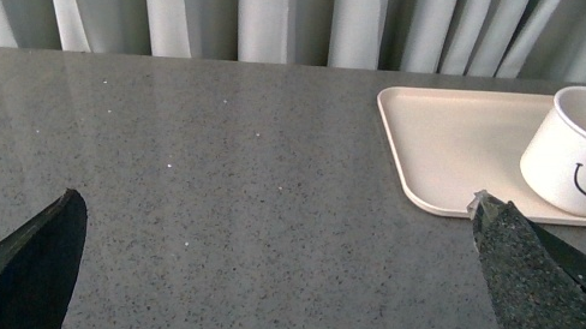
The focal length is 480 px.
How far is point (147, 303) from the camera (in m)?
0.352
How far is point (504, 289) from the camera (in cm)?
8.8
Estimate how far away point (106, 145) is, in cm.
51.8
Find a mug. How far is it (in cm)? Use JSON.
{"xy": [570, 155], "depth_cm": 41.1}
